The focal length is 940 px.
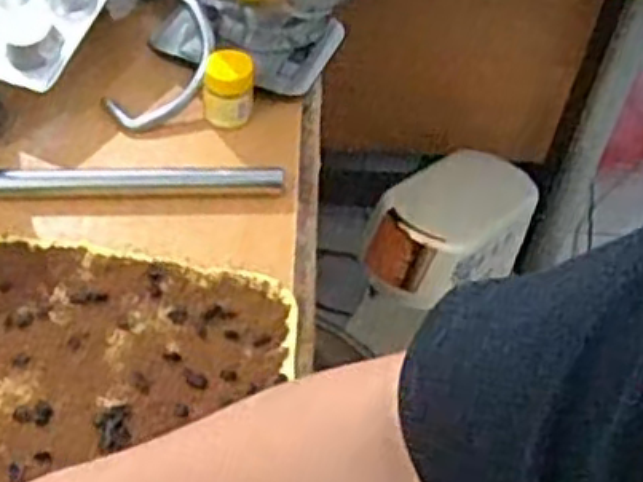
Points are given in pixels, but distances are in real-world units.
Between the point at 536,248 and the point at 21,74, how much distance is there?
101.8 centimetres

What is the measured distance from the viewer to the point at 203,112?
2.766 feet

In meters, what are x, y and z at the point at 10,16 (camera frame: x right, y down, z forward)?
(-0.290, -0.208, 0.834)

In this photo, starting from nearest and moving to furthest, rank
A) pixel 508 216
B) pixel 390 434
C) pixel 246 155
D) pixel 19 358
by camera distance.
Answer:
pixel 390 434 < pixel 19 358 < pixel 246 155 < pixel 508 216

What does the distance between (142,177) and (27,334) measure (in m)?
0.173

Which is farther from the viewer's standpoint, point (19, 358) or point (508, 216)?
point (508, 216)

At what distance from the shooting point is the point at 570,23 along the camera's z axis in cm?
122.7

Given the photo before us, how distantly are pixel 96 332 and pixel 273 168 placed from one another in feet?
0.715

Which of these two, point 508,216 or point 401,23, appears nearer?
point 401,23

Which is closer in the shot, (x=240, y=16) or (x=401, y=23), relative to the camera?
(x=240, y=16)

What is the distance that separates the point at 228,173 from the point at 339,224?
3.172 ft

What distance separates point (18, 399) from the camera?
0.661 m

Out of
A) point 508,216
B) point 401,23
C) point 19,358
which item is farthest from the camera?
point 508,216

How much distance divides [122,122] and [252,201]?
149mm

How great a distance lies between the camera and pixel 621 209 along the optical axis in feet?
5.981

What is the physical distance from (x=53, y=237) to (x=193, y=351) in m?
0.160

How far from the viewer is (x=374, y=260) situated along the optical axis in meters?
1.249

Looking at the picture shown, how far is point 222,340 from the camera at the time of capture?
710 millimetres

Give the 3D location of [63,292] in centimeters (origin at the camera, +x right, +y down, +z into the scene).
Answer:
(-20.0, 4.0, 71.8)

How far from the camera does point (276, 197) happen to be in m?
0.810

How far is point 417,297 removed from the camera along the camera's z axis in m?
1.217

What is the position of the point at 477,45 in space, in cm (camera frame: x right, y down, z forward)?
(20.3, -25.9, 124.9)

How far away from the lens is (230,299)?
0.734m
